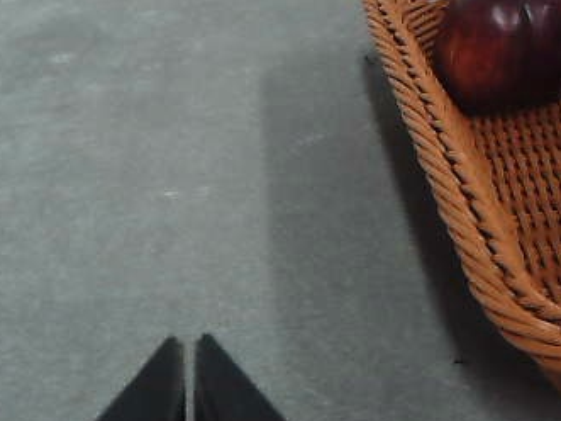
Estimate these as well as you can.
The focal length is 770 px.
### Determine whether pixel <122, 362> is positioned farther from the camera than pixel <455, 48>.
no

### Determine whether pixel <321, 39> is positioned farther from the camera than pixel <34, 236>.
yes

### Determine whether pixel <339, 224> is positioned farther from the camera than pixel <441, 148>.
yes

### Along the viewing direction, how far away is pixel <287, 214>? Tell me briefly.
The distance from the camera to pixel <287, 214> is 35.5 cm.

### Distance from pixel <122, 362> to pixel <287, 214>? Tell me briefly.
The distance from pixel <287, 214> to pixel <122, 362> is 10.7 cm.

